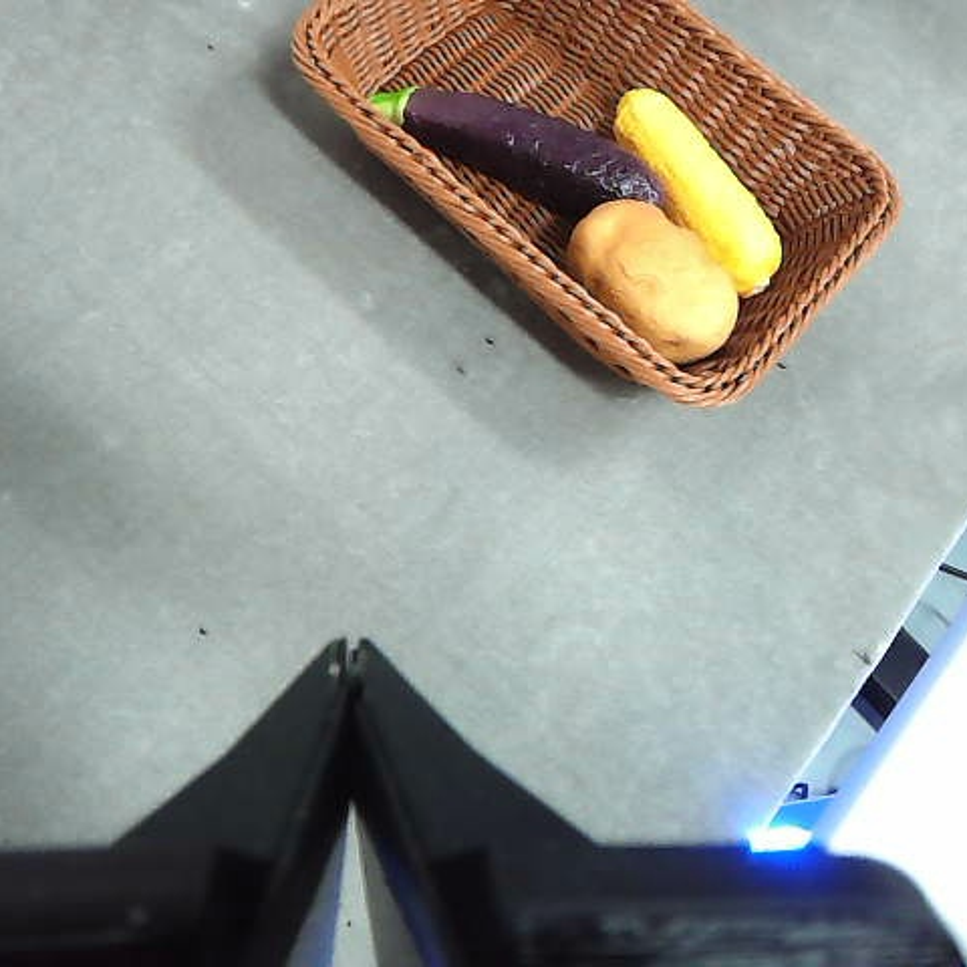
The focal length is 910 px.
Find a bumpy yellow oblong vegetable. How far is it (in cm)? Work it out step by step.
Pixel: (708, 200)
Opposite edges: (622, 97), (771, 277)
Apparent span = √((771 − 622)² + (277 − 97)²) = 234 px
Physical span ≈ 13.2 cm
Depth = focal length × physical span ÷ apparent span = 910 × 13.2 ÷ 234 = 51.3 cm
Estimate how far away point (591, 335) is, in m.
0.43
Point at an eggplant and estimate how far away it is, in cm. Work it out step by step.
Pixel: (557, 162)
Opposite edges: (407, 89), (629, 198)
Apparent span = √((629 − 407)² + (198 − 89)²) = 247 px
Physical span ≈ 13.7 cm
Depth = focal length × physical span ÷ apparent span = 910 × 13.7 ÷ 247 = 50.5 cm
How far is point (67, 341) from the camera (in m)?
0.47
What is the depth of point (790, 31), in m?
0.59
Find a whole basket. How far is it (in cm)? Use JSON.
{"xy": [565, 59], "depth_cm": 55.8}
